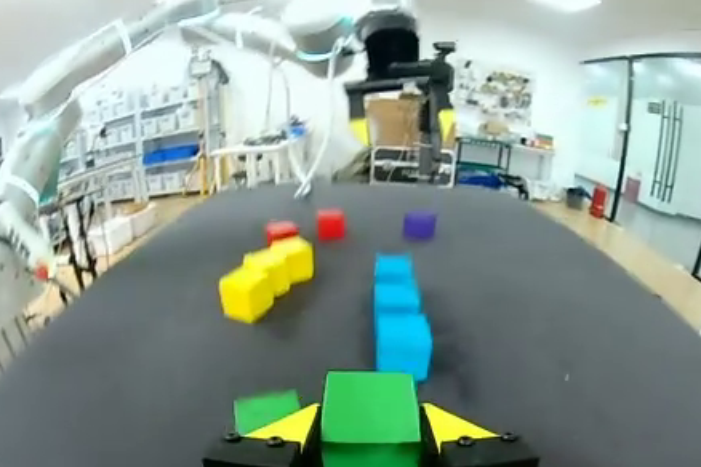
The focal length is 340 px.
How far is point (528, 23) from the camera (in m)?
3.34
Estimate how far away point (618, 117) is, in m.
3.28
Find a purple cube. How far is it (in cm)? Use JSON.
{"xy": [421, 224], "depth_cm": 41.5}
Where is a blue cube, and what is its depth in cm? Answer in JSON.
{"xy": [402, 333], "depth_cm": 19.8}
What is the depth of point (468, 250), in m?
0.40
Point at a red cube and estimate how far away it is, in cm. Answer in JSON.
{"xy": [328, 218], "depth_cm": 39.7}
